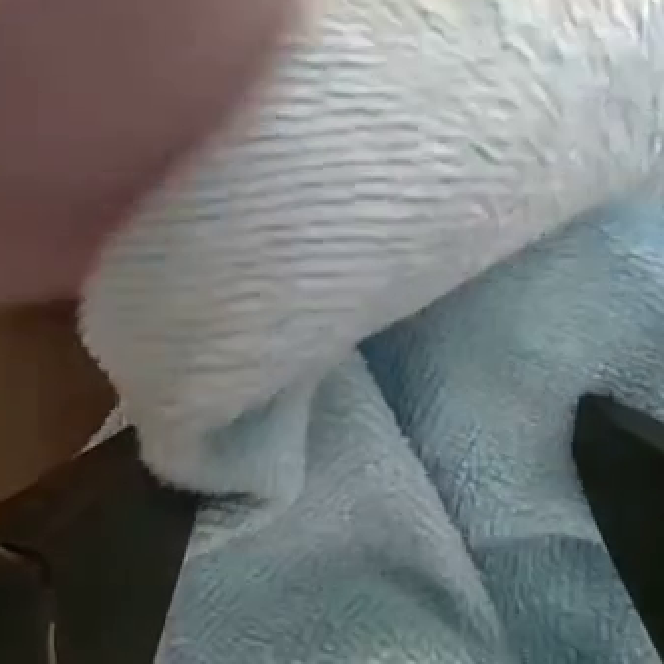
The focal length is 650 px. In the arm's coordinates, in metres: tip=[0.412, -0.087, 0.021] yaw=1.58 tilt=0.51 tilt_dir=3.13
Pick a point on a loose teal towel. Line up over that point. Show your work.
Loose teal towel: pixel (522, 526)
Going straight down, the gripper lands at: (389, 422)
Error right in the picture ≈ 0.022 m
Error up in the picture ≈ -0.017 m
Picture right, in the arm's axes = (cos(yaw), sin(yaw)) = (cos(1.58), sin(1.58)) = (-0.009, 1.000)
Picture up, in the arm's axes = (-sin(yaw), cos(yaw)) = (-1.000, -0.009)
Move = error right × picture right + error up × picture up = 0.022 × (-0.009, 1.000) + (-0.017) × (-1.000, -0.009) = (0.017, 0.022) m
New position = tip + move = (0.412, -0.087) + (0.017, 0.022) = (0.429, -0.065) m
Distance to move = √(0.017² + 0.022²) = 0.028 m
Already lined up (within 0.02 m)? 0.028 ≥ 0.02, so no
